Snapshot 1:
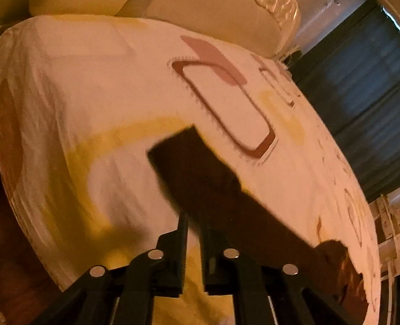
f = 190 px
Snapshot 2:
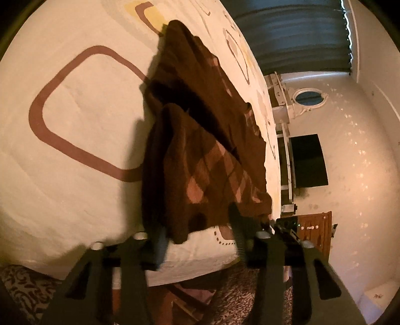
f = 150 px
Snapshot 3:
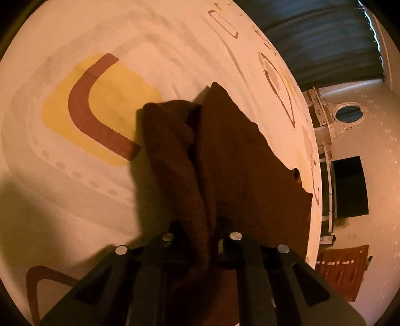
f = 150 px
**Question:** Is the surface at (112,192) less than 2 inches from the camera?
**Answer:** no

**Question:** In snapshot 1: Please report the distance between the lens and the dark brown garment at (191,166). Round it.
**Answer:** 8 inches

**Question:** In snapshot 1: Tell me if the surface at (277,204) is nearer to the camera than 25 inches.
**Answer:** yes

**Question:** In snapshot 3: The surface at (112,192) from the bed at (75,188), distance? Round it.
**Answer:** 1 inch

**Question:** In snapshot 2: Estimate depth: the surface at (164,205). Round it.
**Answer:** 4 inches

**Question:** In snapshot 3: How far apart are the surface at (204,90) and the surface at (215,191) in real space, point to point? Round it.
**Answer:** 4 inches

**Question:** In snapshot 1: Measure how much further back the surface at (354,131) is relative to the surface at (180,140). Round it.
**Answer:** 76 inches

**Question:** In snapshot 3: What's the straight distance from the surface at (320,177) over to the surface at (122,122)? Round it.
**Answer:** 45 inches

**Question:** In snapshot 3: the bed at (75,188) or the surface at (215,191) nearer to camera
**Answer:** the bed at (75,188)

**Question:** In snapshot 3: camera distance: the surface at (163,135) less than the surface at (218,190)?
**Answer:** yes

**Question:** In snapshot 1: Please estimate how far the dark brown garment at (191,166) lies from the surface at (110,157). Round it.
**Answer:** 3 inches

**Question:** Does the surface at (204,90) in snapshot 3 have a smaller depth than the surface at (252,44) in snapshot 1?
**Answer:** yes

